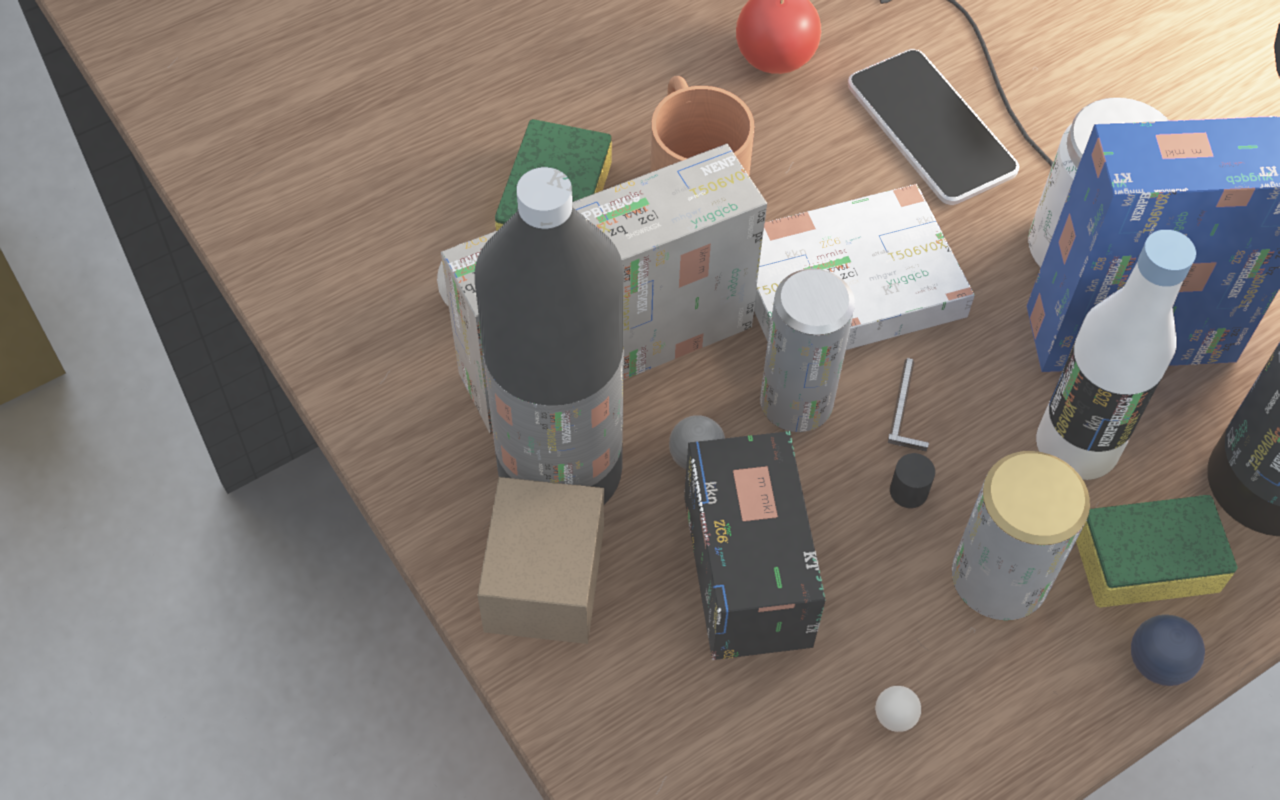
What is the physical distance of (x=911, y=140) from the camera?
1324 millimetres

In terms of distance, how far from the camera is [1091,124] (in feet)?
3.849

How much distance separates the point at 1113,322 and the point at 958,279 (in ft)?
0.647

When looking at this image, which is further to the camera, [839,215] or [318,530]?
[318,530]

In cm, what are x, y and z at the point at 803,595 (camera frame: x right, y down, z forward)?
(10.2, 12.2, 103.9)

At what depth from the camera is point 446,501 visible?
115.8 centimetres

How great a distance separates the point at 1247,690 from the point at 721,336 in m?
1.193

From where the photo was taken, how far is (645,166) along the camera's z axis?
1.317 meters

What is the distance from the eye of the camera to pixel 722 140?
1286mm

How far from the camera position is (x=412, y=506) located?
1.155 m

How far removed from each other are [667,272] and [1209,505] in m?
0.399

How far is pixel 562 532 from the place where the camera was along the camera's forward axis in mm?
1079

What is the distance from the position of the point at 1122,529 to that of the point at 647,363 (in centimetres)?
35.1

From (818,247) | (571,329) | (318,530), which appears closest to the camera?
(571,329)

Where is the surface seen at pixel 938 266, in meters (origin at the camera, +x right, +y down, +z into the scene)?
(0.222, -0.099, 1.232)

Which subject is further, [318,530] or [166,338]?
[318,530]

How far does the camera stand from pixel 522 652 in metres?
1.099

